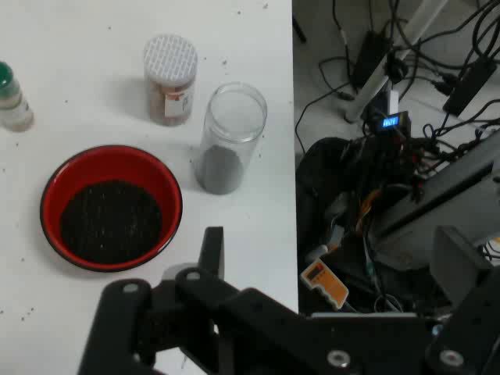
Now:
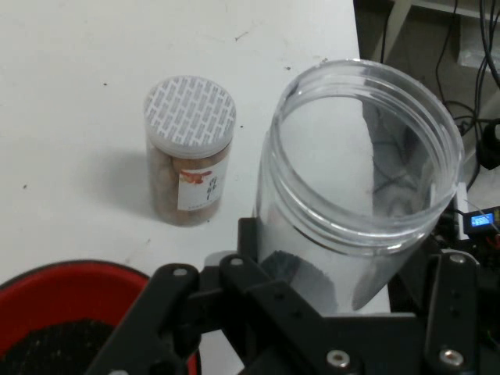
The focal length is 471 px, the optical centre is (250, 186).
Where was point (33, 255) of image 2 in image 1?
[78, 144]
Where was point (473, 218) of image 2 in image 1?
[385, 120]
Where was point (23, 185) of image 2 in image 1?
[65, 100]
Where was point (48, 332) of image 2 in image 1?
[95, 185]
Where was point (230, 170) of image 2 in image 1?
[197, 89]
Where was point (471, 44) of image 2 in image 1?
out of view
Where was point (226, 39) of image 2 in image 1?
out of view
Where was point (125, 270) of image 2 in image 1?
[137, 150]
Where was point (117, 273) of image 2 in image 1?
[133, 151]
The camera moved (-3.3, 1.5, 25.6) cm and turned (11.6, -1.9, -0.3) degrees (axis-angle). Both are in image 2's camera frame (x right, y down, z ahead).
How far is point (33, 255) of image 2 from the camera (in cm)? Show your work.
In image 1: (78, 144)
Lens distortion: small
Corrected for the turn = (78, 144) rotated by (-11.6, 1.9, 0.3) degrees = (95, 239)
Disparity in x = 95 - 33 = 62 px
Pixels from centre = 95 - 250 = -155 px
Depth = (focal length * move right - pixels from centre * move ahead) / disparity = (471 * (-3.3) - (-155) * 25.6) / 62 = (-1554.3 - (-3968)) / 62 = 2413.7 / 62 = 38.9 cm
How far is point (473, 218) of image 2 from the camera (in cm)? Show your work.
In image 1: (385, 120)
Lens distortion: small
Corrected for the turn = (385, 120) rotated by (-11.6, 1.9, 0.3) degrees = (401, 216)
Disparity in x = 401 - 473 = -72 px
Pixels from centre = 401 - 250 = 151 px
Depth = (focal length * move right - pixels from centre * move ahead) / disparity = (471 * (-3.3) - 151 * 25.6) / (-72) = (-1554.3 - 3865.6) / (-72) = -5419.9 / (-72) = 75.3 cm
